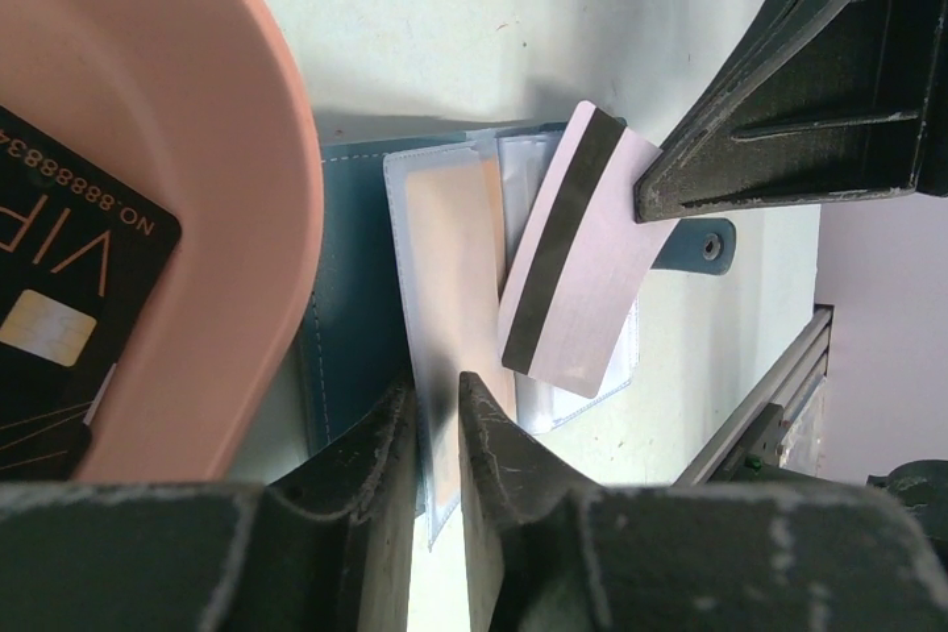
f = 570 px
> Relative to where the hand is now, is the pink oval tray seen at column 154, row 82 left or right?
Left for the pink oval tray.
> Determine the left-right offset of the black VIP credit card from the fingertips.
Roughly 6.0 centimeters to the left for the black VIP credit card.
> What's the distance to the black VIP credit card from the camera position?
Depth: 8.3 centimeters.
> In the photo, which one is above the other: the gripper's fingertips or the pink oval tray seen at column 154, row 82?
The pink oval tray seen at column 154, row 82 appears above the gripper's fingertips in the photo.
